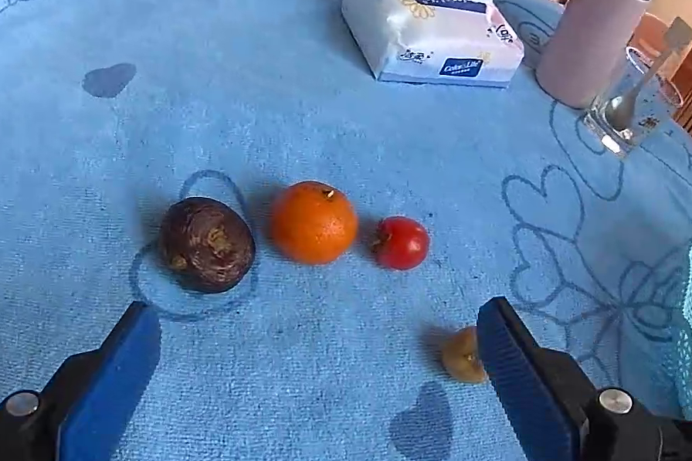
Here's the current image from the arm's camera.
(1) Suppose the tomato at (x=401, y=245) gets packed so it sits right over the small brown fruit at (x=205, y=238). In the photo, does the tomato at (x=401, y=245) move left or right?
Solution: left
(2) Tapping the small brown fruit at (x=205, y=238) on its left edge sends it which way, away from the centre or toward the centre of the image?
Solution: toward the centre
